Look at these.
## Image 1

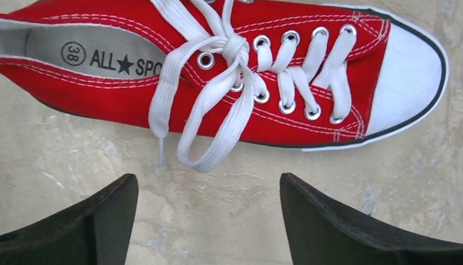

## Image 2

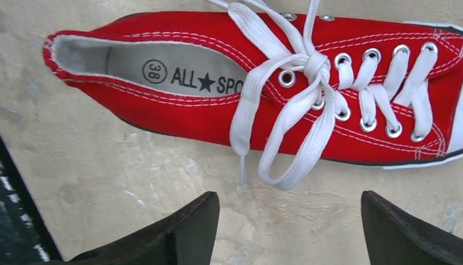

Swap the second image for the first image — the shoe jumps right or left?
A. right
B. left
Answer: B
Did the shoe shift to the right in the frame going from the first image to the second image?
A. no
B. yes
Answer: B
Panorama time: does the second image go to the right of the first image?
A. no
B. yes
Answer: A
